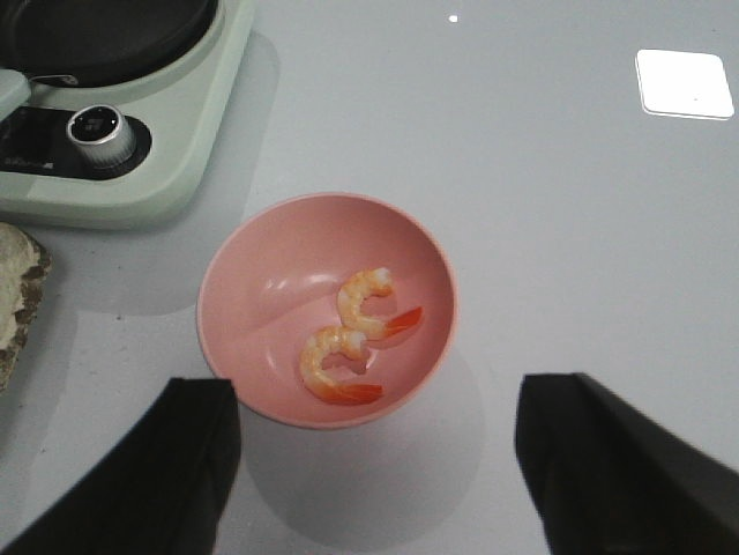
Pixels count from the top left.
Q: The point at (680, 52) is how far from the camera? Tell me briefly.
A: The point at (680, 52) sits about 471 millimetres away.
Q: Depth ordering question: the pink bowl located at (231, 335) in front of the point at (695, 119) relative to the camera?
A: yes
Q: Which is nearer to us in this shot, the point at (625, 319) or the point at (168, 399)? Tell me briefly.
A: Closer: the point at (168, 399)
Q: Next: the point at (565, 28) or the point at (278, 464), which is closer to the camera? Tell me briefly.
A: The point at (278, 464), I think.
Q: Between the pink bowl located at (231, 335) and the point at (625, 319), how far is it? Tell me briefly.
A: Best guess: 237 millimetres.
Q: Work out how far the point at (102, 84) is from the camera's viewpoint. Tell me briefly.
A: Roughly 369 millimetres.
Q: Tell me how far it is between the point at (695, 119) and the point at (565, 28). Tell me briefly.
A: 132 millimetres or so.
